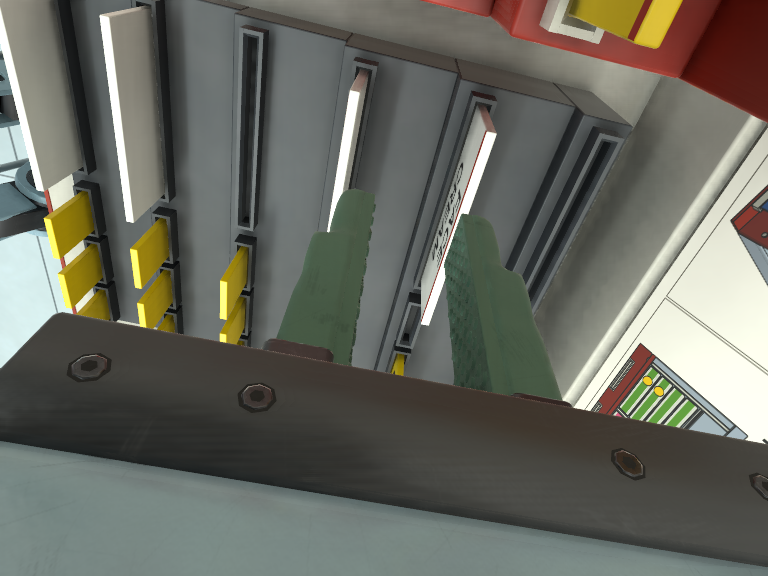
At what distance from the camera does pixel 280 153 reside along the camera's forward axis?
12.32 inches

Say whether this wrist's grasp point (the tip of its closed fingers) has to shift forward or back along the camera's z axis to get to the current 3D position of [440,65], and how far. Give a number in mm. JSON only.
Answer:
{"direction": "forward", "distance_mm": 119}

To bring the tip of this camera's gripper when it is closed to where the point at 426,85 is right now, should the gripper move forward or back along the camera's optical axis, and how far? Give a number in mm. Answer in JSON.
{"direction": "forward", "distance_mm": 118}

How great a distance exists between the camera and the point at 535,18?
0.129 meters

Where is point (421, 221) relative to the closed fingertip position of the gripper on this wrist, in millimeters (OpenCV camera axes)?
(16, -24, 153)

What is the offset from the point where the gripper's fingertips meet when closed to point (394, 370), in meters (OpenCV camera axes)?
(-0.001, 0.082, 0.211)

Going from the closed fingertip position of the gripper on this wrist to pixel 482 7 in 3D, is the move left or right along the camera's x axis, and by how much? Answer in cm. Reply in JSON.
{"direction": "right", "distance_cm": 2.6}

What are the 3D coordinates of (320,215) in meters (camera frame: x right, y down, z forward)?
(-0.044, -0.050, 0.323)

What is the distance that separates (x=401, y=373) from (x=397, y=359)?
16 millimetres

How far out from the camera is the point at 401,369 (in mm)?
348

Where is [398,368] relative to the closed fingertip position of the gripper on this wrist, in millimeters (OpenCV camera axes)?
(2, 79, 197)

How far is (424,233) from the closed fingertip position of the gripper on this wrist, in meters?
0.160

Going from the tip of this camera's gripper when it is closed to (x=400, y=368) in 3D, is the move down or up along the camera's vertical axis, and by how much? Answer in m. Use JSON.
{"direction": "down", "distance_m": 0.079}

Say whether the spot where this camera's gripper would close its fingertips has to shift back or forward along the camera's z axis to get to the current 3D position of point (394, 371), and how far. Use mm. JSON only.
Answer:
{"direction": "forward", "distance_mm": 209}

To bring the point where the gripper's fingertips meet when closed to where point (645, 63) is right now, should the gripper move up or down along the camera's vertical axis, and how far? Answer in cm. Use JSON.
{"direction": "up", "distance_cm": 4.5}

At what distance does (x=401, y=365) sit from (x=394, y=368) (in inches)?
0.57

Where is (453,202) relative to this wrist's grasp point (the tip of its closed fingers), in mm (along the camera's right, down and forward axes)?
(30, -29, 110)

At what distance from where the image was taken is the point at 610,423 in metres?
0.069

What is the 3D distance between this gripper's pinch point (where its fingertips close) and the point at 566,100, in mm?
173
